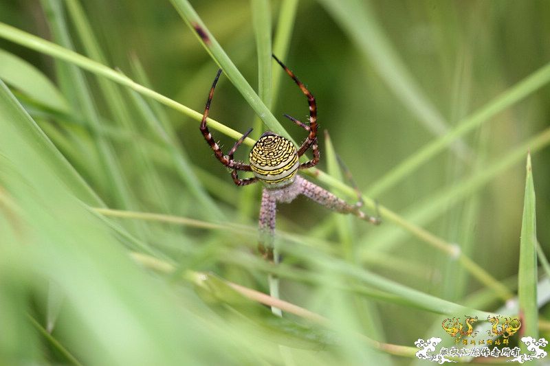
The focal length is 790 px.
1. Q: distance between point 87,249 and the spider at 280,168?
About 5.8 cm
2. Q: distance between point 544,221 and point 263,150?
About 10.4 cm
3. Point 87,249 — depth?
About 10.5 cm
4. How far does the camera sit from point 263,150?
About 15.1 cm
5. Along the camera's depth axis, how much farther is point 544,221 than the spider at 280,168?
About 6.4 cm
